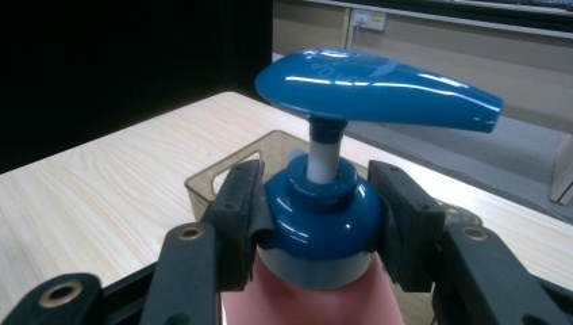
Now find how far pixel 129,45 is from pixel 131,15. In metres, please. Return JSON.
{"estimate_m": 0.094}
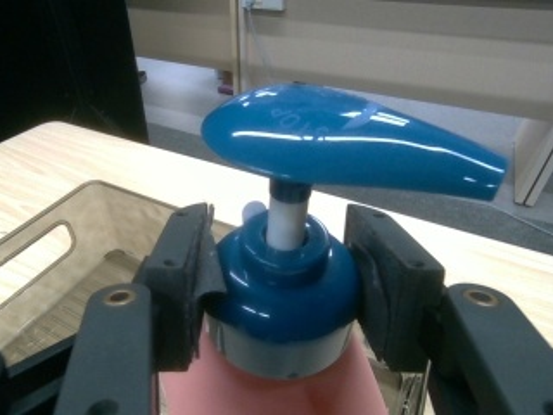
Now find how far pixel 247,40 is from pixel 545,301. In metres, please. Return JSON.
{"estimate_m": 1.415}
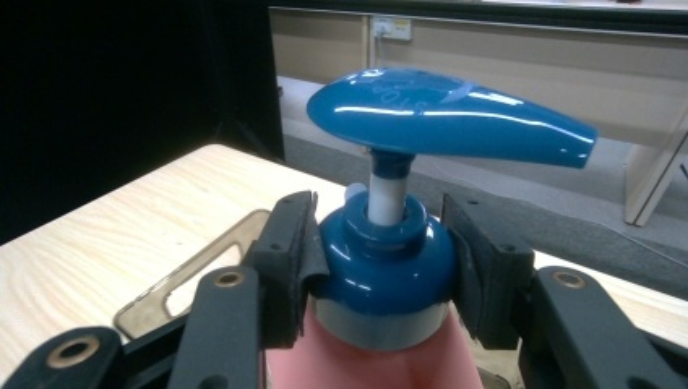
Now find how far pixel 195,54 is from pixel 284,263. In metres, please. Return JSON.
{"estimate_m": 1.343}
